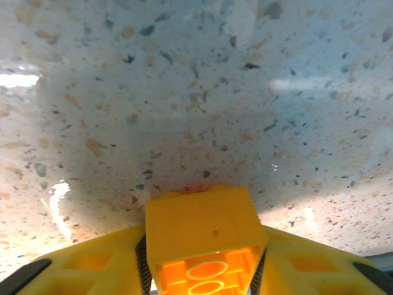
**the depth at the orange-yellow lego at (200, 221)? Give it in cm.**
6.8cm

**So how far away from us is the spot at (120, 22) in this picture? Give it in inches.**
1.7in

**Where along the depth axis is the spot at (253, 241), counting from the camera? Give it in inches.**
2.5in

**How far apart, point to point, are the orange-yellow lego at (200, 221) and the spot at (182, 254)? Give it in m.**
0.010m

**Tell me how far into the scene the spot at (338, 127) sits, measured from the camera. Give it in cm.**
7.3cm

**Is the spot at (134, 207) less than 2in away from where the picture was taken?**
no

